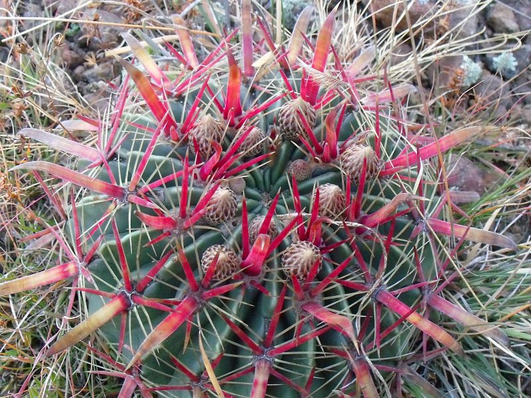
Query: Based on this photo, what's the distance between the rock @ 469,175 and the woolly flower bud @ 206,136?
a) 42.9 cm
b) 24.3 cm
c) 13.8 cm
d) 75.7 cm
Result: b)
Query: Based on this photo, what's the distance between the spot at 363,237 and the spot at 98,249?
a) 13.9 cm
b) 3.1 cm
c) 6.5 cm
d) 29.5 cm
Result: a)
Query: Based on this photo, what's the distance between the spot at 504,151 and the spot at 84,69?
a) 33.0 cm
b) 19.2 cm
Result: a)
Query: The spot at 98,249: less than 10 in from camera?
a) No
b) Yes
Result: a)
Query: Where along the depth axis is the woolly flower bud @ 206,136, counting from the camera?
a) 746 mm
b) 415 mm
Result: b)
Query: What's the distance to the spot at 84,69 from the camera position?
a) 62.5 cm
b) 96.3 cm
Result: a)
